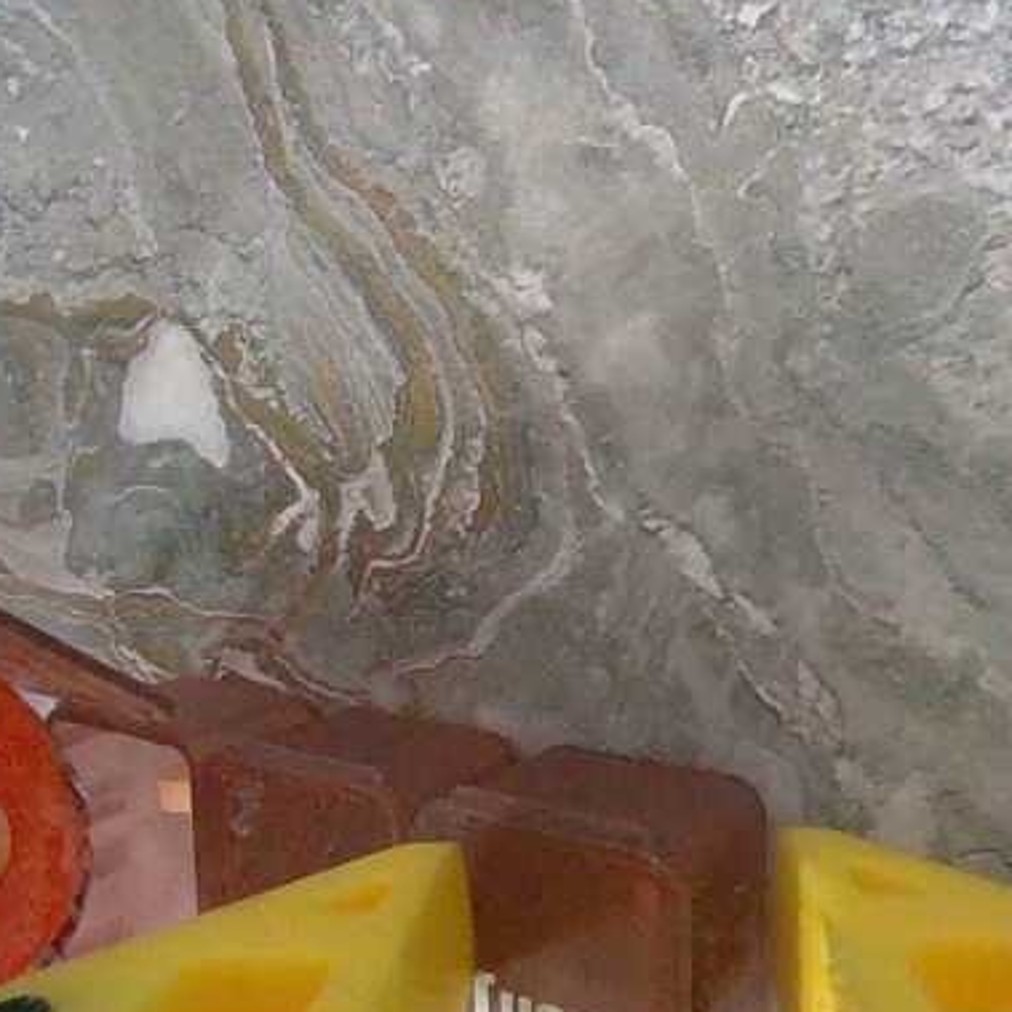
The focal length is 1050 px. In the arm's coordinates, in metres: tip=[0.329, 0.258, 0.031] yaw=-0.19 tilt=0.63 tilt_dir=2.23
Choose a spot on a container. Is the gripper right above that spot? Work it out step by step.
Container: pixel (615, 863)
Where the gripper would land: (621, 884)
Gap right in the picture ≈ 0.002 m
Gap up in the picture ≈ 0.004 m
Picture right, in the arm's axes = (cos(yaw), sin(yaw)) = (cos(-0.19), sin(-0.19)) = (0.982, -0.189)
Picture up, in the arm's axes = (-sin(yaw), cos(yaw)) = (0.189, 0.982)
Move = gap right · picture right + gap up · picture up = 0.002 · (0.982, -0.189) + 0.004 · (0.189, 0.982) = (0.003, 0.004) m
New position = tip + move = (0.329, 0.258) + (0.003, 0.004) = (0.332, 0.262) m
Length of the move = √(0.003² + 0.004²) = 0.005 m
Lined up (within 0.02 m)? 0.005 < 0.02, so yes
